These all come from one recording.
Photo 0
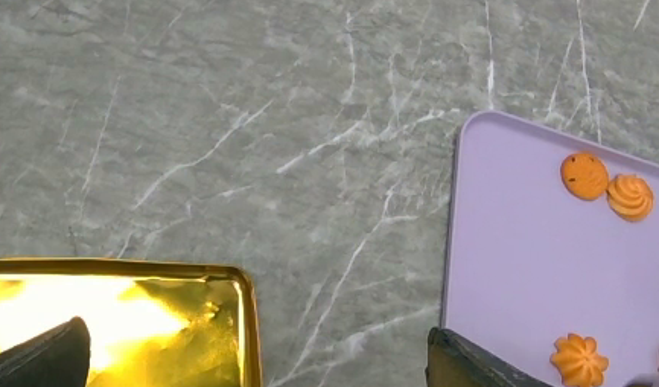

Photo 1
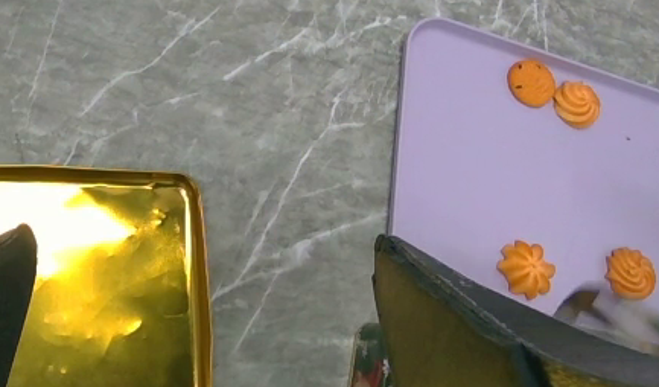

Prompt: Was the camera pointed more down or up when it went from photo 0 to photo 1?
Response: down

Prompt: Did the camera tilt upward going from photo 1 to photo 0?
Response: yes

